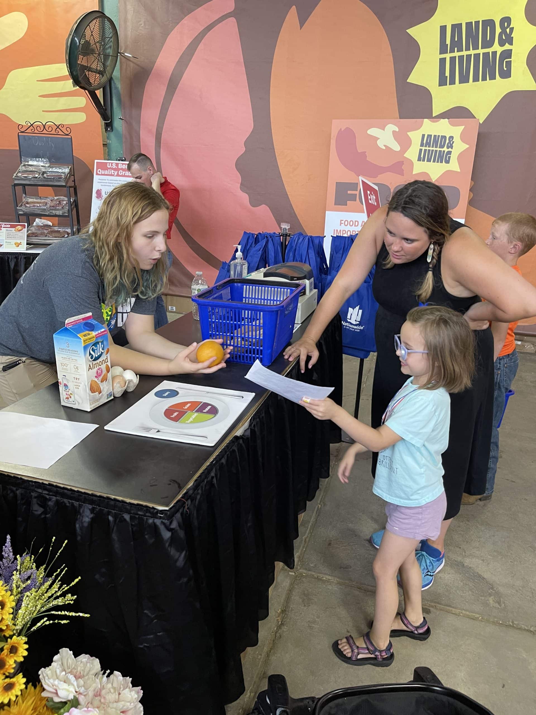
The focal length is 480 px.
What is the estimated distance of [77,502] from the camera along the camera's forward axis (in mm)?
1030

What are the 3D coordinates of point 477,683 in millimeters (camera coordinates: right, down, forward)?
(669, 1041, 1547)

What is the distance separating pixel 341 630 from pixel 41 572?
1300 mm

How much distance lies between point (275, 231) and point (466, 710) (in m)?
4.65

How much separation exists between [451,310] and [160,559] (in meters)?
1.00

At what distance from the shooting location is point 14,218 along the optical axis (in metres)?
5.99

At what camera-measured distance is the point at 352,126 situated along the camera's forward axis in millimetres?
4504

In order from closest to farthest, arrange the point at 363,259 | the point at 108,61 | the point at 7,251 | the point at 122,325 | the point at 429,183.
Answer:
the point at 429,183, the point at 363,259, the point at 122,325, the point at 7,251, the point at 108,61

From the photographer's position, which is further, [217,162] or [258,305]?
[217,162]

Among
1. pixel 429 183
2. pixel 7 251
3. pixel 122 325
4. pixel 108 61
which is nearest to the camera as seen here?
pixel 429 183

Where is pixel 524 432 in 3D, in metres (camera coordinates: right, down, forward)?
(1.69, 0.49, 3.18)

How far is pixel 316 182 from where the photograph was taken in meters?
4.86

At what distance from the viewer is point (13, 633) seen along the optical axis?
0.70 metres

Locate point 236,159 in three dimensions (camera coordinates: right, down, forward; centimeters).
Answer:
(-33, -208, 507)

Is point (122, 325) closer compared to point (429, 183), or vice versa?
point (429, 183)

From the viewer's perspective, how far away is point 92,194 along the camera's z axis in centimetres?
561

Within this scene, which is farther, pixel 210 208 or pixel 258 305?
pixel 210 208

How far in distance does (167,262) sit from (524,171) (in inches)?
144

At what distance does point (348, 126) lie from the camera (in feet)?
14.8

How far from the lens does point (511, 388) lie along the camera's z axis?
2.83 meters

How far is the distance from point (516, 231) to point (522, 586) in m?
1.47

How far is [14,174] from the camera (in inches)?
197

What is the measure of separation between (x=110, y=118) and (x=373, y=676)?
568 cm
